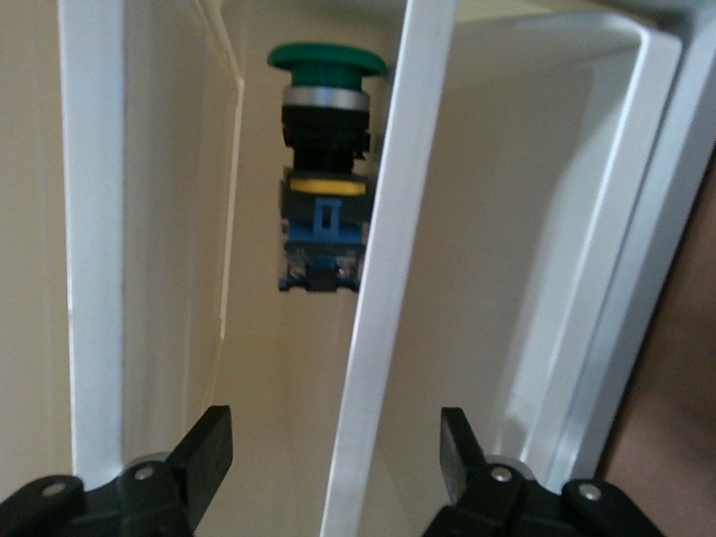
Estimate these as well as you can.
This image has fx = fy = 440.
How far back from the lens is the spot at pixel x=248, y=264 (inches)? 16.3 in, roughly.
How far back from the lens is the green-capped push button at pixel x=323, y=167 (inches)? 5.5 in, roughly.
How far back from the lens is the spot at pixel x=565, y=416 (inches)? 5.7 in, roughly.
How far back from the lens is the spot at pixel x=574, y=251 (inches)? 5.3 in, roughly.
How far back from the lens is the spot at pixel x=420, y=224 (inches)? 10.3 in, roughly.
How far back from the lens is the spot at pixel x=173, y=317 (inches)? 7.1 in, roughly.
